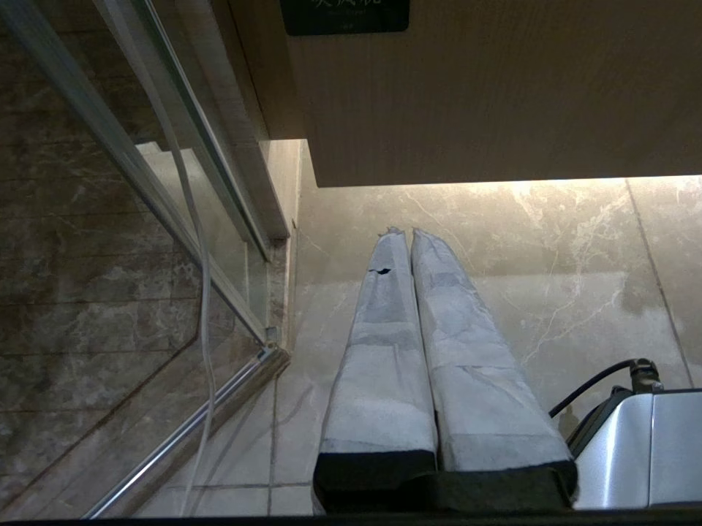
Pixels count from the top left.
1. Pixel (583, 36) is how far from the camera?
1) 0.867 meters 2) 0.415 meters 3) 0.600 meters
2)
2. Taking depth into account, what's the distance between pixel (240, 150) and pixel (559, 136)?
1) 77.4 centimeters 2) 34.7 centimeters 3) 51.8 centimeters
2)
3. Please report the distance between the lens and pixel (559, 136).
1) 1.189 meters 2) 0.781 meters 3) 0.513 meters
3)
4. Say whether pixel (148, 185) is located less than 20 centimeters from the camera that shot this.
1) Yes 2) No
2)
